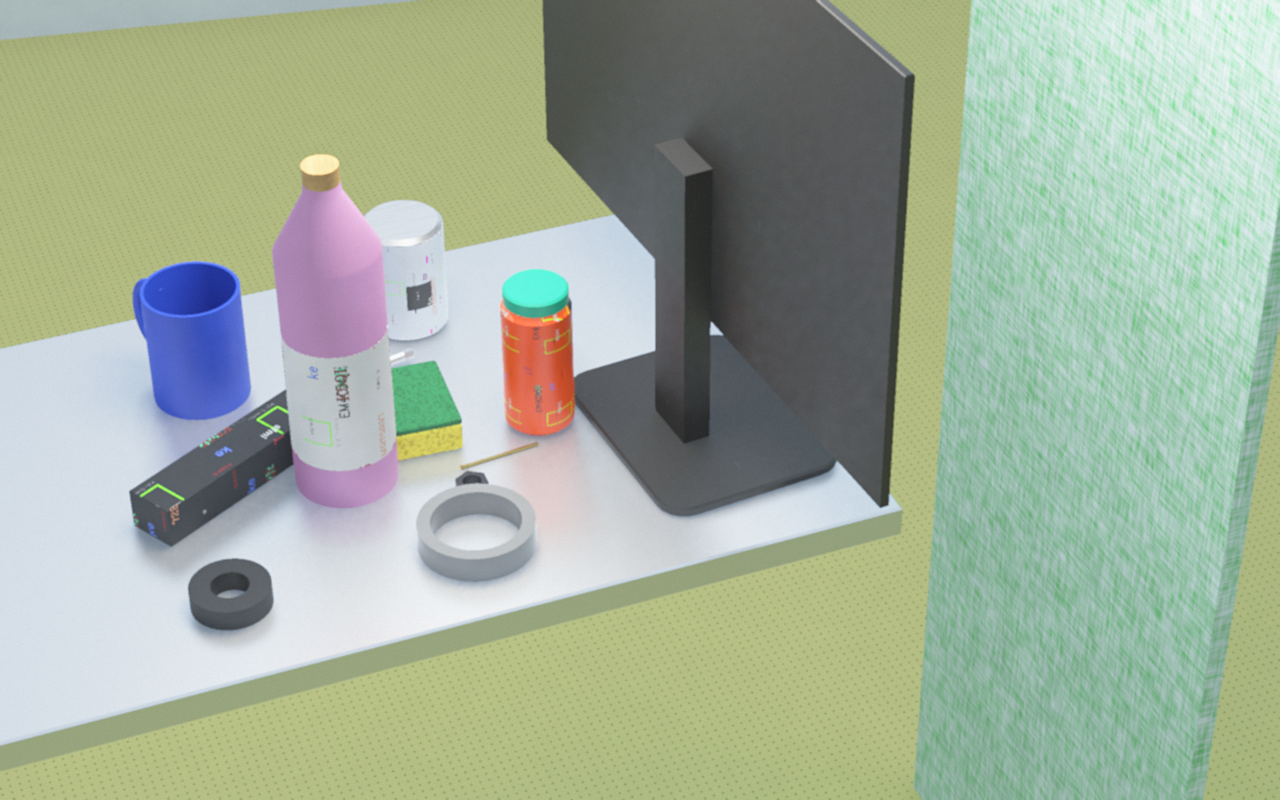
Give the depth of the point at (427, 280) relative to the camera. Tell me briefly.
It's about 2.46 metres away.
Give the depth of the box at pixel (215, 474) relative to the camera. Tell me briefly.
It's about 2.28 metres away.
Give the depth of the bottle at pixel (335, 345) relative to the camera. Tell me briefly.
It's about 2.20 metres away.
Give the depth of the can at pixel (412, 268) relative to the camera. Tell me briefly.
It's about 2.45 metres away.
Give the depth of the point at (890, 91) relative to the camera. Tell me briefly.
It's about 1.90 metres away.
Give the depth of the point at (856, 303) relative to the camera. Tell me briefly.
It's about 2.03 metres away.
